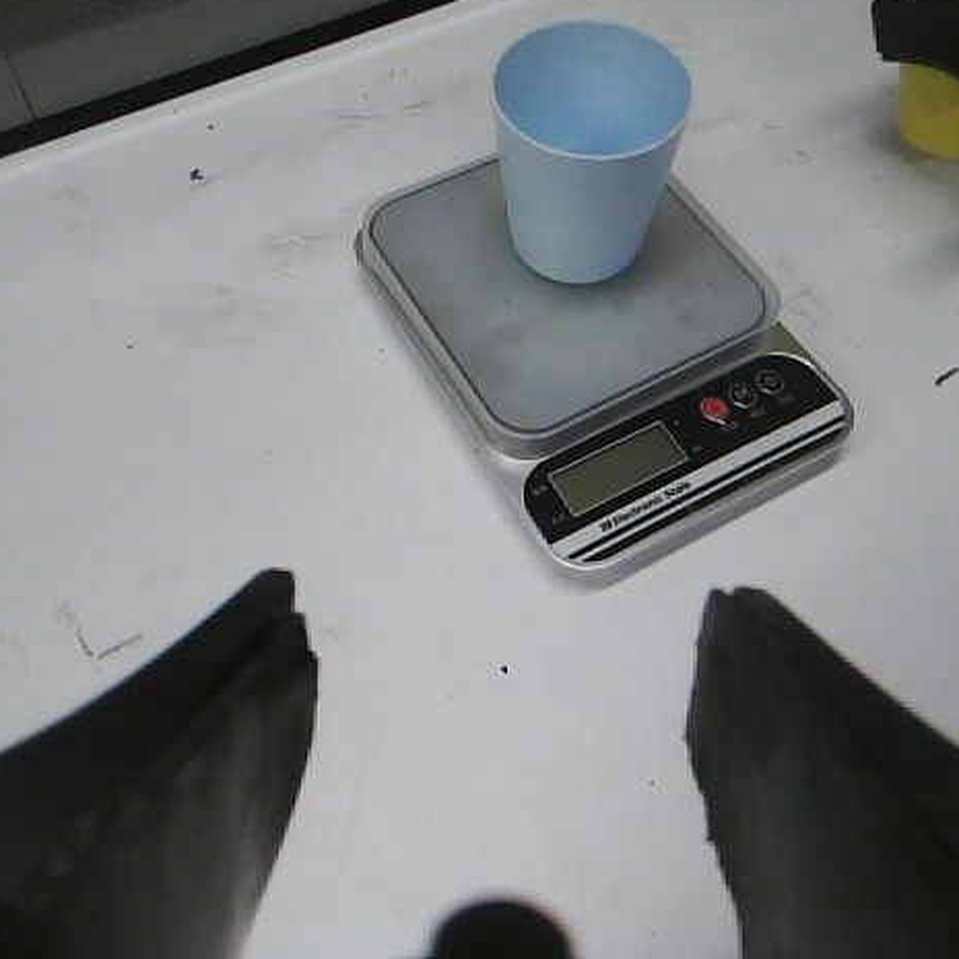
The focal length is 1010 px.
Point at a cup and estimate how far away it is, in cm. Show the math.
Position in the image: (590, 93)
Edge pixels: (591, 21), (591, 281)
Apparent size = 281 - 21 = 260 px
True size ≈ 10.1 cm
Distance = focal length * true size / apparent size = 1010 * 10.1 / 260 = 39.2 cm
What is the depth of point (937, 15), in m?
0.42
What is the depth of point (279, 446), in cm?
42.6
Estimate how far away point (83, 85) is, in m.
0.52
